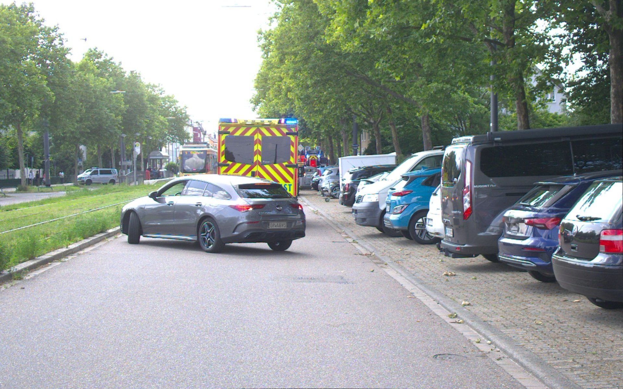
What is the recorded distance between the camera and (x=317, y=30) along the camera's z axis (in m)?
58.4

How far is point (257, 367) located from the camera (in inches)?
344

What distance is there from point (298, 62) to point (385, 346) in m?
60.2

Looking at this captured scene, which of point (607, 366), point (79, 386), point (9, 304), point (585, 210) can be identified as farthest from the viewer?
point (9, 304)

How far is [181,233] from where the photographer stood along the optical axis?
21.5 meters

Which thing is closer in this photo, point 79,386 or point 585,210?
point 79,386

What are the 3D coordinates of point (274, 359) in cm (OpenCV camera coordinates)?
(-28, 139, 914)

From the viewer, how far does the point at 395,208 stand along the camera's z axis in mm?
23429

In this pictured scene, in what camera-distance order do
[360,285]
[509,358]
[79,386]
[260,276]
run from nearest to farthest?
[79,386] < [509,358] < [360,285] < [260,276]

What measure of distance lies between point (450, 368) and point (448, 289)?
5760mm

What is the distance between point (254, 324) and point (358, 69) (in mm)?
51629

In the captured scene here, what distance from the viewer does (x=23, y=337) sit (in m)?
10.1

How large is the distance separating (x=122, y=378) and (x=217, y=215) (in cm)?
1271

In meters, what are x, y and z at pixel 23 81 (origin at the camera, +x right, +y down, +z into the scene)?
(-19.56, -7.41, 76.01)

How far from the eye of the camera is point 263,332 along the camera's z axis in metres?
10.6

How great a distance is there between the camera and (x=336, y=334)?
10582 mm

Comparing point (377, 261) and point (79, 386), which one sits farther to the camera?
point (377, 261)

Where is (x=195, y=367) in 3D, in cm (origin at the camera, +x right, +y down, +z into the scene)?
(-89, 137, 866)

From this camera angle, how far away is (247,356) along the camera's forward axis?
9260 mm

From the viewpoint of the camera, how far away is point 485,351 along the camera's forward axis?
9736 millimetres

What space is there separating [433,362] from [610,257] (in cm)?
246

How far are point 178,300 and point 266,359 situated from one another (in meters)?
4.10

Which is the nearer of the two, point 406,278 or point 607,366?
point 607,366
